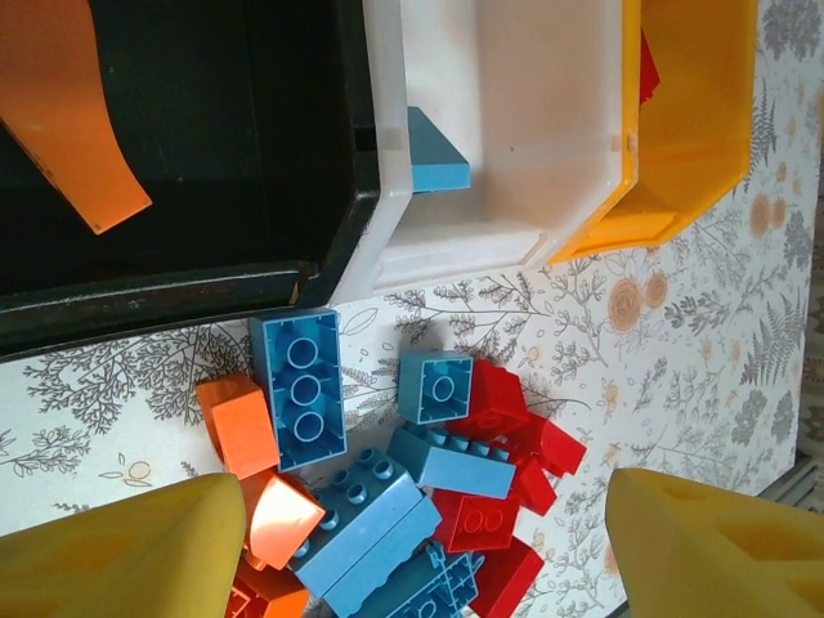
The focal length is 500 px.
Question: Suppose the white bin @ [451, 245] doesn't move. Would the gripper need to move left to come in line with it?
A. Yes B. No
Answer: B.

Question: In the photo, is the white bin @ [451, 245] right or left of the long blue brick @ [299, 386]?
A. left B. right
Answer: B.

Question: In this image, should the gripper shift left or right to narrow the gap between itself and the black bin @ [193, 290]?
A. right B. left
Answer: B.

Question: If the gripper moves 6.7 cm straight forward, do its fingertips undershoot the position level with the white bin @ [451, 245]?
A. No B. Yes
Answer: B.

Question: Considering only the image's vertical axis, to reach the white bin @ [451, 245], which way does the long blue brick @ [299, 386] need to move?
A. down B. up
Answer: B.

